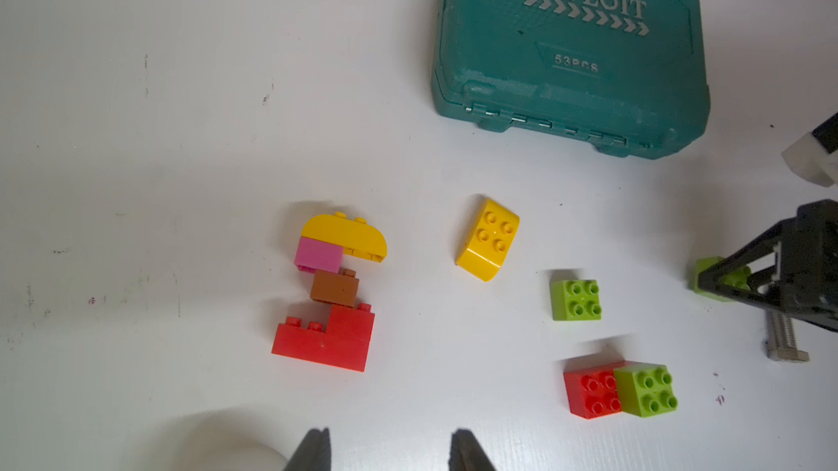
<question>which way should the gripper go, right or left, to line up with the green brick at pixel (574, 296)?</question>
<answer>right</answer>
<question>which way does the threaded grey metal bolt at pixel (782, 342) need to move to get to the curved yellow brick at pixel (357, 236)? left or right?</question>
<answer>left</answer>
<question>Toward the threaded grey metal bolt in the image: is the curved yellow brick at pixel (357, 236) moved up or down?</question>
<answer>down</answer>
